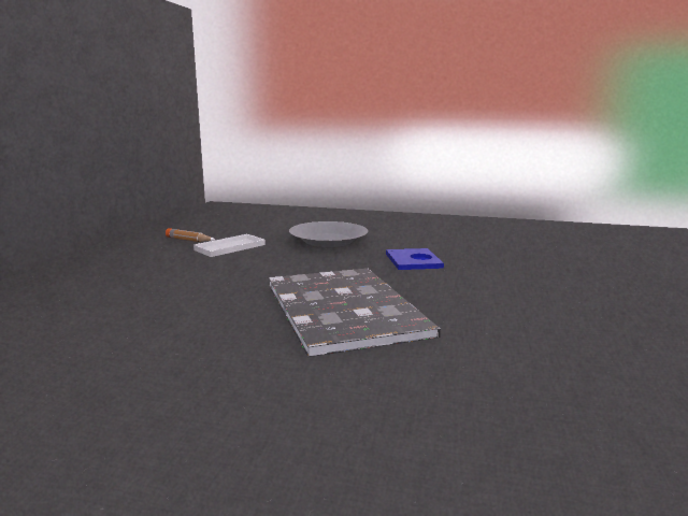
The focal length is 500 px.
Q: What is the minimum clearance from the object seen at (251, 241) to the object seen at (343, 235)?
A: 4.6 cm
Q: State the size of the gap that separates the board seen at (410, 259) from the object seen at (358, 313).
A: 5.4 cm
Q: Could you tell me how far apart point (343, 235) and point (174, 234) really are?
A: 31.0 cm
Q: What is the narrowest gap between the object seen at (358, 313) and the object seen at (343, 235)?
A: 13.1 cm
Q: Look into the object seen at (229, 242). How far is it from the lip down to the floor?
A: 0.8 cm
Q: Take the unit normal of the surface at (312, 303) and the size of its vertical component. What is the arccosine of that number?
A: 0°
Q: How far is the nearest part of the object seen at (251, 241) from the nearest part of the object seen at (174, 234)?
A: 0.9 cm
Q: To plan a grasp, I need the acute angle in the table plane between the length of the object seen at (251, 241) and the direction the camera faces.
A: 45°
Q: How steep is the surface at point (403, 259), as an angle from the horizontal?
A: 1°
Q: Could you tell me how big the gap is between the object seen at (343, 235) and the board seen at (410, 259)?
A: 5.9 cm
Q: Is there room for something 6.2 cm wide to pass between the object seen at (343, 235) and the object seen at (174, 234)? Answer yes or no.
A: Yes
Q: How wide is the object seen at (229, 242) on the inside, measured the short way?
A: 5.1 cm
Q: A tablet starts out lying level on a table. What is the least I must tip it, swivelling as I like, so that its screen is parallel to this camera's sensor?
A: 73°
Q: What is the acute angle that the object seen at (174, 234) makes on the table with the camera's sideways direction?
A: 25°
